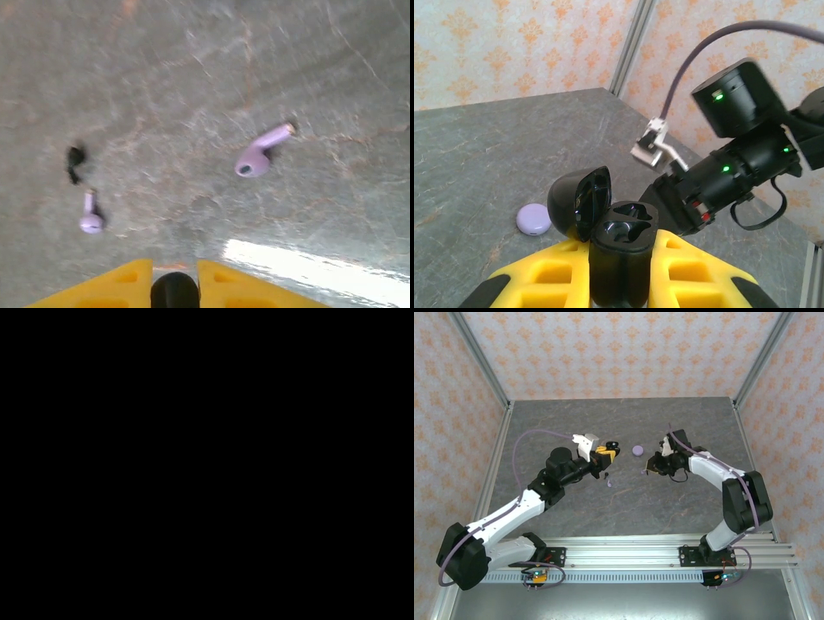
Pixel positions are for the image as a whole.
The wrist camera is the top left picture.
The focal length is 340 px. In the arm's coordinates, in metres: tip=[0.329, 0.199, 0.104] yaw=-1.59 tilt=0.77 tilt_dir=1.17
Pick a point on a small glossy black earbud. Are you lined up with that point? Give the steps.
Small glossy black earbud: at (175, 305)
Spot straight below the gripper: (302, 199)
Offset right in the image ≈ 0.009 m (measured in the arm's xy plane; from this camera angle, the point appears left of the landing spot)
Offset up in the image ≈ 0.001 m
Image right, in the arm's axes = (cos(yaw), sin(yaw)) = (cos(-1.59), sin(-1.59)) = (-0.019, -1.000)
Image up, in the arm's axes = (-sin(yaw), cos(yaw)) = (1.000, -0.019)
Move = offset right × image right + offset up × image up = 0.009 × (-0.019, -1.000) + 0.001 × (1.000, -0.019) = (0.001, -0.009) m
Goal = tip + move = (0.329, 0.199) + (0.001, -0.009) = (0.330, 0.190) m
Length of the move = √(0.001² + (-0.009)²) = 0.009 m
Lined up (within 0.02 m)? 0.009 < 0.02, so yes
